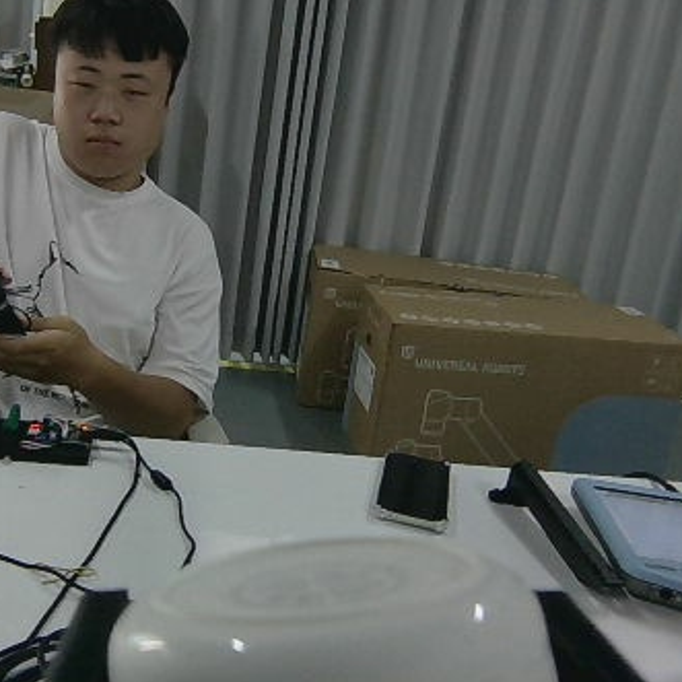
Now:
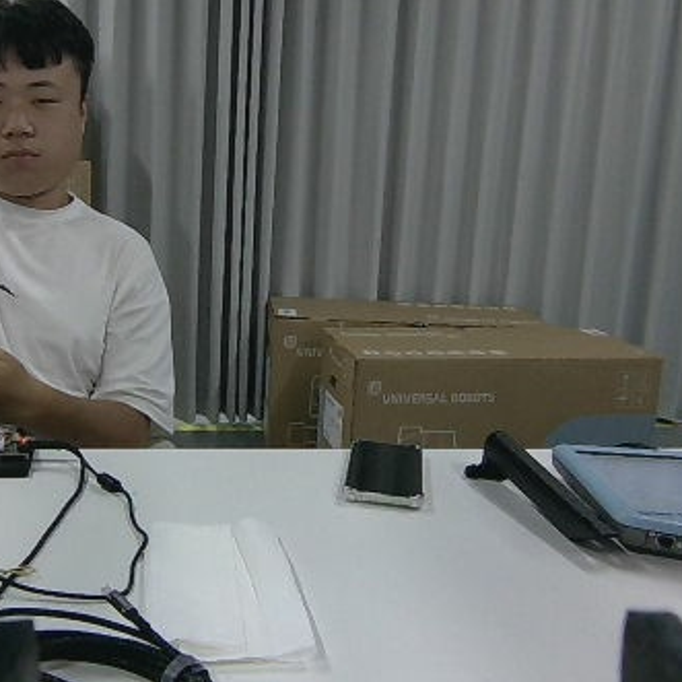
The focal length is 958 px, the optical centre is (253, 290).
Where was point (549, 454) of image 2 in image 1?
[568, 486]
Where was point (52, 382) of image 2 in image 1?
[108, 351]
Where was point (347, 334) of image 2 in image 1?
[386, 293]
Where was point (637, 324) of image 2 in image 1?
[676, 301]
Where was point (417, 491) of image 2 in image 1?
[442, 515]
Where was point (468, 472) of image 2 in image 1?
[491, 496]
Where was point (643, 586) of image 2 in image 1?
[640, 635]
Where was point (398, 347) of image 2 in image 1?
[436, 312]
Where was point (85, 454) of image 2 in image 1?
[140, 446]
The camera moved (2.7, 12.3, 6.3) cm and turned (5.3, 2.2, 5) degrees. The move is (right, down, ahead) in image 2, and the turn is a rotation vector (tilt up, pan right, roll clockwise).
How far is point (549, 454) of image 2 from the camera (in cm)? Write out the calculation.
Same point in image 1: (568, 486)
Lens distortion: small
Corrected for the turn = (568, 486) rotated by (-5.3, -2.2, -5) degrees = (554, 550)
Parallax in y = 550 - 454 = 96 px
Pixels from centre = 550 - 290 = 260 px
Depth = (focal length × move down - pixels from centre × move ahead) / parallax = (958 × 12.3 - 260 × 6.3) / 96 = (11783.4 - 1638) / 96 = 10145.4 / 96 = 105.7 cm
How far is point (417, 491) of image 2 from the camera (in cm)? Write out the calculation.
Same point in image 1: (442, 515)
Lens distortion: small
Corrected for the turn = (442, 515) rotated by (-5.3, -2.2, -5) degrees = (432, 592)
Parallax in y = 592 - 491 = 101 px
Pixels from centre = 592 - 290 = 302 px
Depth = (focal length × move down - pixels from centre × move ahead) / parallax = (958 × 12.3 - 302 × 6.3) / 101 = (11783.4 - 1902.6) / 101 = 9880.8 / 101 = 97.8 cm
